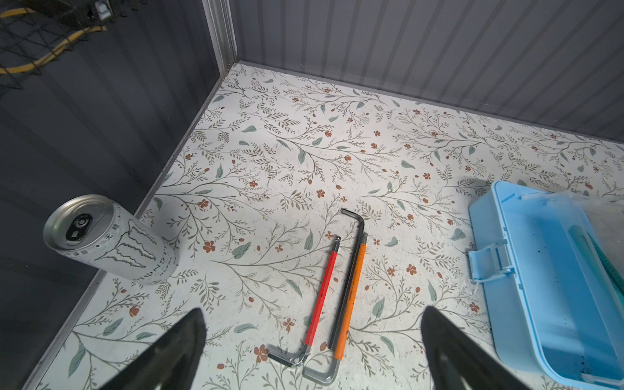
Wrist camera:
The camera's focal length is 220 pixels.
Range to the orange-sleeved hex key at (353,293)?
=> around 12.7in
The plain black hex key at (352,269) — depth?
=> around 13.5in
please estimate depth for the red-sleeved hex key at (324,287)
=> around 12.8in
